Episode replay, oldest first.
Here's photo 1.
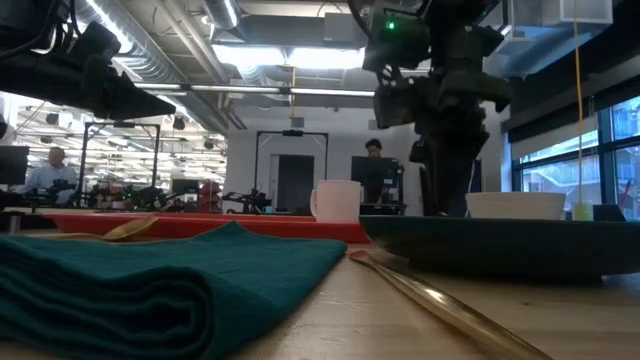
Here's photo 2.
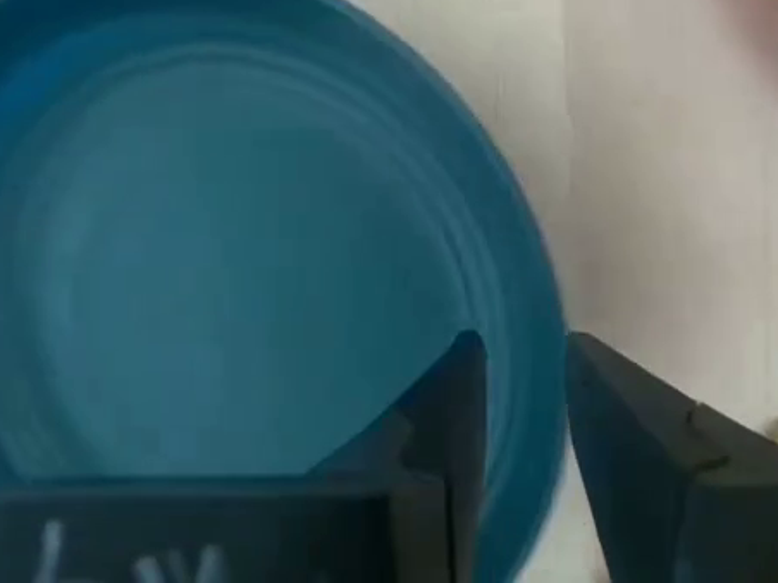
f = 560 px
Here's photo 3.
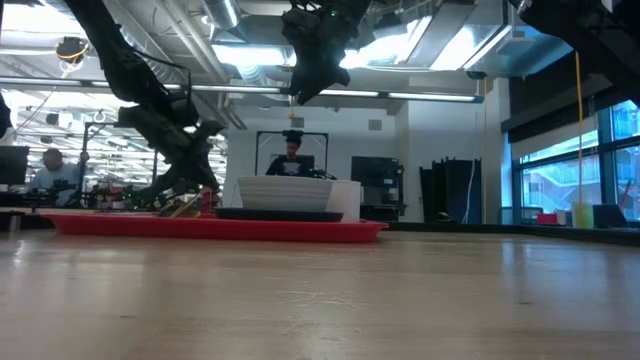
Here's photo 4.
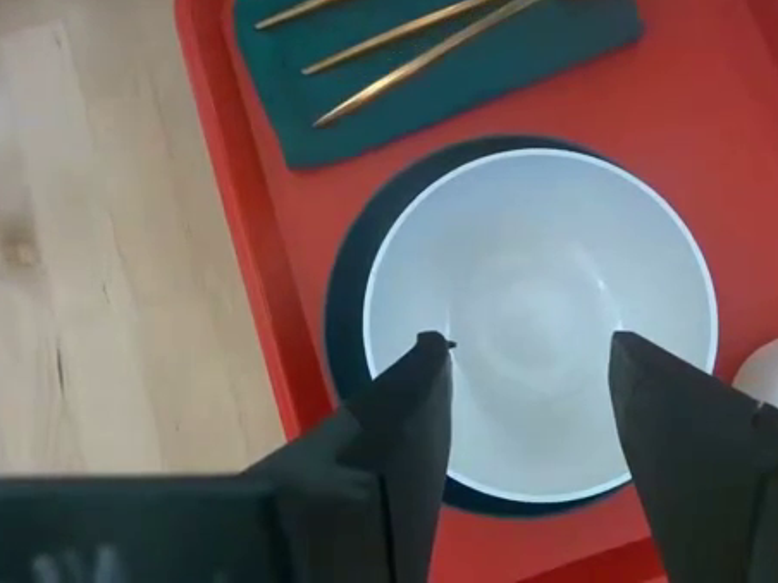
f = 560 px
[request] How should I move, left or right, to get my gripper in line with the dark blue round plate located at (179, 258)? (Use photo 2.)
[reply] left
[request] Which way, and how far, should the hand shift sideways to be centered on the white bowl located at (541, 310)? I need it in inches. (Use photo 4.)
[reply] right by 1.1
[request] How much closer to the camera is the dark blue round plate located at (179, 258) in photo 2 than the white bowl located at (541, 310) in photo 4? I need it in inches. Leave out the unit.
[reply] 5.6
